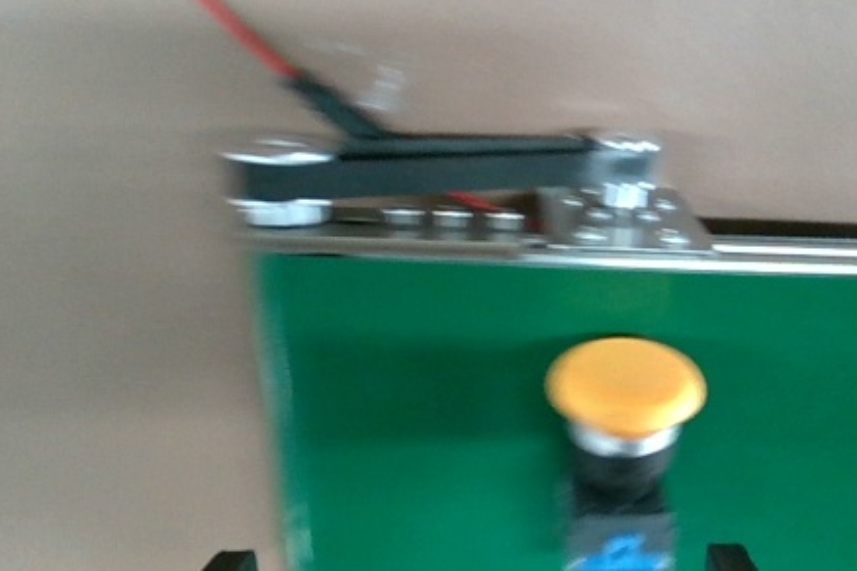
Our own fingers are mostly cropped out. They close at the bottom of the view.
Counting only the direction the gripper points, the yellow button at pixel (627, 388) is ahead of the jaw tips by 0.050 m.
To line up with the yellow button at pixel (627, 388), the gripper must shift right.
